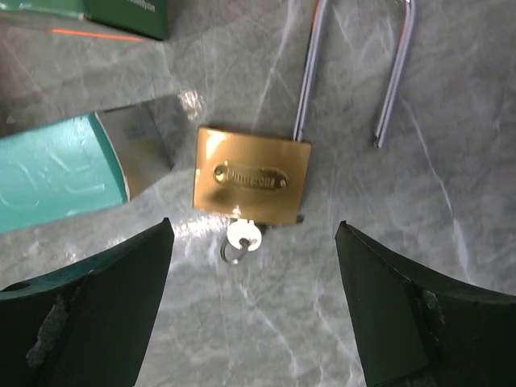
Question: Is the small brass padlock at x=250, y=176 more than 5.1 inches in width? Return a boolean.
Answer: false

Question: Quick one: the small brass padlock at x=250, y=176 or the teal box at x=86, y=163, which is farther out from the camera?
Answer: the small brass padlock

